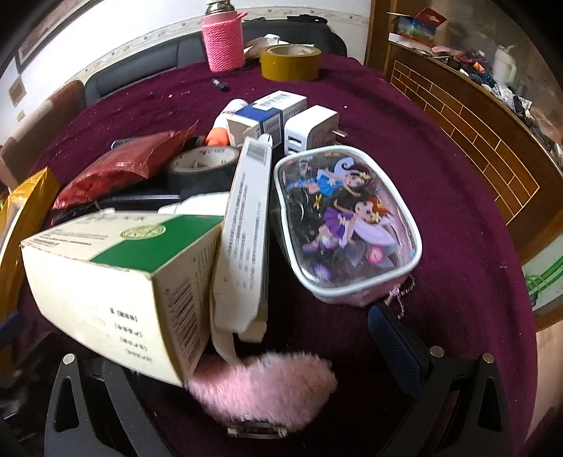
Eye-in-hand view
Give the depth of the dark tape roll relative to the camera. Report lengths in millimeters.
130
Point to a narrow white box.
(246, 229)
